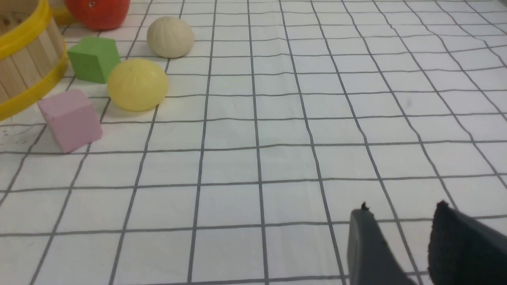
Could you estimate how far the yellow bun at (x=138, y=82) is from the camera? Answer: Somewhere near 0.325 metres.
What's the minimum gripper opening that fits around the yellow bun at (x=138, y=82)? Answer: It's about 0.055 metres across.
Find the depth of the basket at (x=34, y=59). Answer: 0.343 metres or so.
